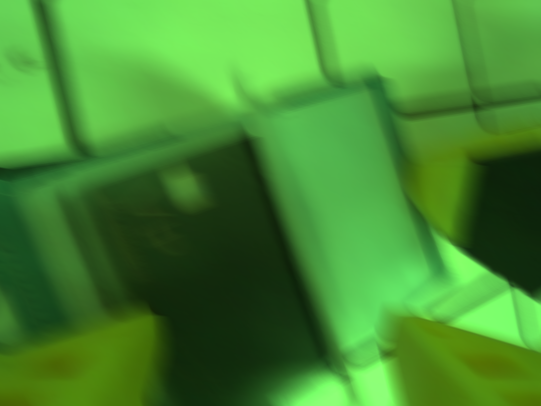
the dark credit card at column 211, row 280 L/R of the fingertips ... Left.
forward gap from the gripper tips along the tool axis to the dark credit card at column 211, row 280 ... 13 mm.
